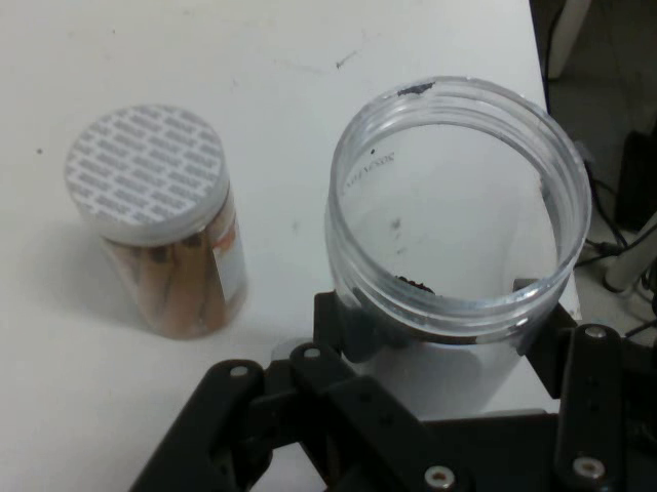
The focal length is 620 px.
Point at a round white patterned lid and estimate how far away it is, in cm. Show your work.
Position in the image: (147, 174)
Edge pixels: (70, 191), (224, 159)
Apparent size = √((224 - 70)² + (191 - 159)²) = 157 px
True size ≈ 6.1 cm
Distance = focal length × true size / apparent size = 620 × 6.1 / 157 = 24.1 cm
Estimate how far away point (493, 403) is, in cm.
32.3
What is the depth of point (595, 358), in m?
0.131
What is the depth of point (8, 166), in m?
0.391
